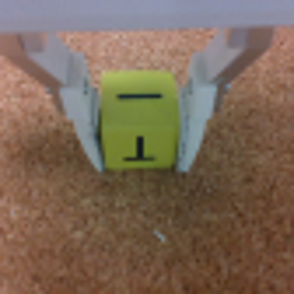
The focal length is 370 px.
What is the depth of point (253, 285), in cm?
15.7
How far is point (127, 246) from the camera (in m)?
0.16
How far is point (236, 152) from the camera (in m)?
0.19
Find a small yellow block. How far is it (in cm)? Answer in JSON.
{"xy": [141, 120], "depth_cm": 16.9}
